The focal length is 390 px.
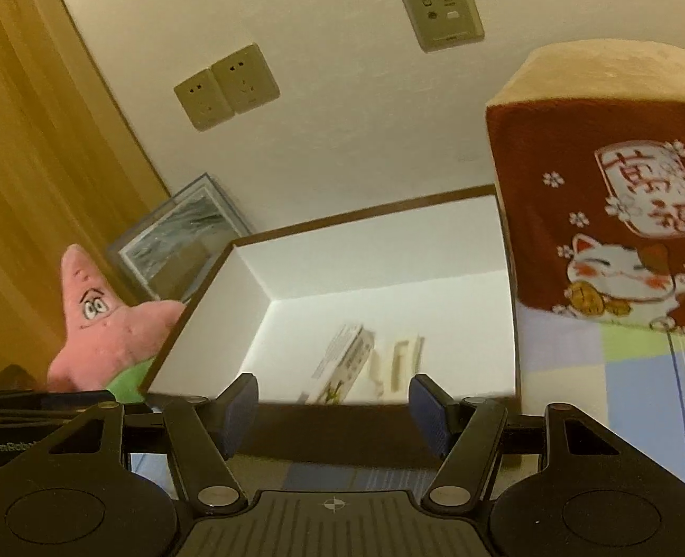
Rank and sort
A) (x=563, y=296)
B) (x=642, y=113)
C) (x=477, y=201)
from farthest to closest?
(x=477, y=201) > (x=563, y=296) > (x=642, y=113)

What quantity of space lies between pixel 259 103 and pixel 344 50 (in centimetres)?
15.5

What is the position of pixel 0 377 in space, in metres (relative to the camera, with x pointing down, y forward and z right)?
(0.119, 0.336, -0.418)

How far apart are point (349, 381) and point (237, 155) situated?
0.419m

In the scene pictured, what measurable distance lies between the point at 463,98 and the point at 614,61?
0.239 m

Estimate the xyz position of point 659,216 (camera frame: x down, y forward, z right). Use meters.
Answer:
(-0.050, 0.231, 0.247)

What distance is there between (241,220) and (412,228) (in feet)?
1.136

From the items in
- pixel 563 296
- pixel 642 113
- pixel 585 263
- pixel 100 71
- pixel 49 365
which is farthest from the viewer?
pixel 100 71

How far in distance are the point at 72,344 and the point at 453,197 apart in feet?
1.666

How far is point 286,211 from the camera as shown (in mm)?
666

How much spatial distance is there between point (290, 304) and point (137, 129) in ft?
1.432

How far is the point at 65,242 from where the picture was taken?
0.492 metres

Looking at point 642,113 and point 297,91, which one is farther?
point 297,91

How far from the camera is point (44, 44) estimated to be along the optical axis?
0.427m

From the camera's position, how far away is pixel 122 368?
17.20 inches

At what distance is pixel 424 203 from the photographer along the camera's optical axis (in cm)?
41.1

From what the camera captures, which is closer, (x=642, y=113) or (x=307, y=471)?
(x=642, y=113)

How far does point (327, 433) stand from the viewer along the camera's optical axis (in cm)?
28.3

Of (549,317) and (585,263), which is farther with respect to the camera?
(549,317)

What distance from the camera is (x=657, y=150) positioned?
0.205 metres

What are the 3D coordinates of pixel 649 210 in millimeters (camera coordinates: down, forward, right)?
(-54, 236, 238)

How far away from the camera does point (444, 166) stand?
54.0 cm

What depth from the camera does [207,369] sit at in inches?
17.28
